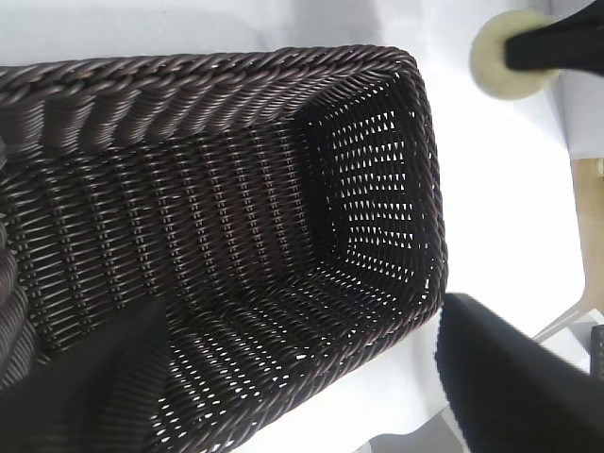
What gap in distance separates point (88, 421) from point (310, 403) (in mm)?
364

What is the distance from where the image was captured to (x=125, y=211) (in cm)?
31.1

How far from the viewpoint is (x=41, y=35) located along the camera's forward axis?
0.293 meters

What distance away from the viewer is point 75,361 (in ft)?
0.278

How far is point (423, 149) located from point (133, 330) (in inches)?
10.22

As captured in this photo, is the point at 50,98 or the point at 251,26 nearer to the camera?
the point at 50,98

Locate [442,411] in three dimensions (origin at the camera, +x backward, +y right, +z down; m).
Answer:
(-0.528, 0.144, 0.212)

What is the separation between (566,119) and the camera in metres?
0.684

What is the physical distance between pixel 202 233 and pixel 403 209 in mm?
142

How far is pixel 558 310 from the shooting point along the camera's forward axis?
682 mm

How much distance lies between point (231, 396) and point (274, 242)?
0.136m

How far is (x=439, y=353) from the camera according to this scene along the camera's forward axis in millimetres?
122

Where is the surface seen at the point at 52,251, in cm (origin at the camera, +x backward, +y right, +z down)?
(-28.7, -14.9, 2.2)

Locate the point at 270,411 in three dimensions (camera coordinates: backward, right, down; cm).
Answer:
(-26.2, -2.0, 10.6)

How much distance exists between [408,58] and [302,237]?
0.520 ft

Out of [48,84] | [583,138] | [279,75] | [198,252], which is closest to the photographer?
[48,84]

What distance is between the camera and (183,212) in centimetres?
33.4

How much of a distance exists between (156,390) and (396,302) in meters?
0.245

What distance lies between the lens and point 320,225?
15.91 inches

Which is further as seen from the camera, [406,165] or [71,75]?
[406,165]

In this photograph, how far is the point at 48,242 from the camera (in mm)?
286

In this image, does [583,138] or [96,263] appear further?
[583,138]

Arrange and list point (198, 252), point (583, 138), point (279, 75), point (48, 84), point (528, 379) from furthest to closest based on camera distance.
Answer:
point (583, 138) > point (198, 252) > point (279, 75) > point (48, 84) > point (528, 379)
